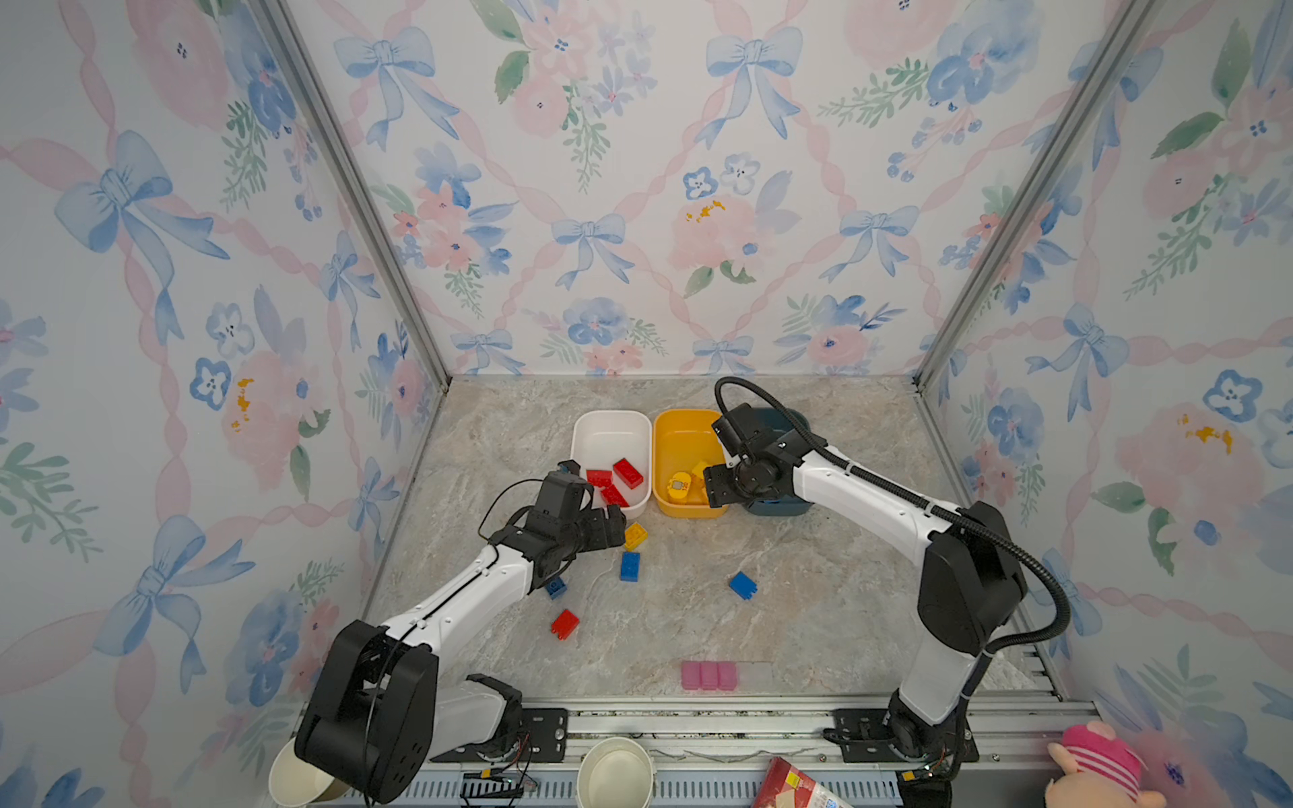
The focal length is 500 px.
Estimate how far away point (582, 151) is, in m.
0.876
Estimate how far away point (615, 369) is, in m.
1.254
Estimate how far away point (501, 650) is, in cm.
83.6
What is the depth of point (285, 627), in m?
0.737
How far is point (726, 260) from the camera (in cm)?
102.9
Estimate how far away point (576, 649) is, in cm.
83.6
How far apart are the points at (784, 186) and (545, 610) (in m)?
0.873
